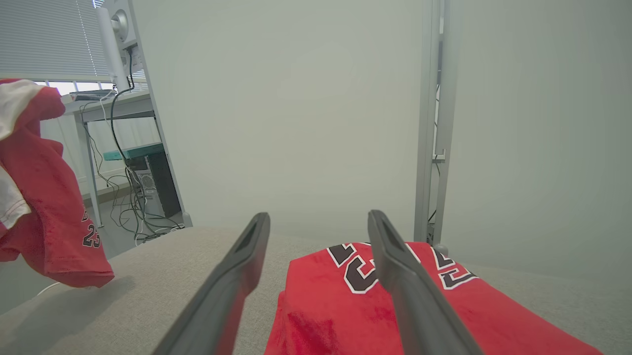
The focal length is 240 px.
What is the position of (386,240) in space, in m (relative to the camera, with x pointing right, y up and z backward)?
(0.025, -0.015, -0.085)

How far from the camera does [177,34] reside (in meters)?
0.797

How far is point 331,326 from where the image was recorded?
7.66 inches

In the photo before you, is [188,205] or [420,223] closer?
[420,223]

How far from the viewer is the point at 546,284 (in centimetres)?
32.1

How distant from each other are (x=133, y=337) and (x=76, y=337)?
83mm

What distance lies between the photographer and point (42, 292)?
0.384 metres

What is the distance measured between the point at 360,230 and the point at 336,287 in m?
0.511

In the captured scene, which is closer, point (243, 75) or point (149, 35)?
point (243, 75)

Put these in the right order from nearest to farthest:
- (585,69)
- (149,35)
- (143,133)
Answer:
1. (585,69)
2. (149,35)
3. (143,133)

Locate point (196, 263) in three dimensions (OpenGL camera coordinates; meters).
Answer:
(-0.212, -0.117, -0.432)

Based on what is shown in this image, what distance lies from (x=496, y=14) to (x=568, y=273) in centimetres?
59.4

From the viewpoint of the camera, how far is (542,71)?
1.522ft

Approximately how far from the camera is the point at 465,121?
551 mm

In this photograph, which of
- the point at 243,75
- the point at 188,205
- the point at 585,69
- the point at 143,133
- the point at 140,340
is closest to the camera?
the point at 140,340

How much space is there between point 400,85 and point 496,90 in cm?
20.1

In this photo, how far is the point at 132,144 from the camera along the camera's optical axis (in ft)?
8.901

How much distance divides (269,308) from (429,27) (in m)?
0.634

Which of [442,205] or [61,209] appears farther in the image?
[442,205]

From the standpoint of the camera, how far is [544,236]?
21.42 inches

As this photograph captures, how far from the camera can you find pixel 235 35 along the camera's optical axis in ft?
2.332

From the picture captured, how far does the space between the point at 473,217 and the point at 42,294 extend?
88.1cm

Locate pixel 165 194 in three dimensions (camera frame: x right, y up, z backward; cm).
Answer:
(-108.8, 2.0, -175.7)
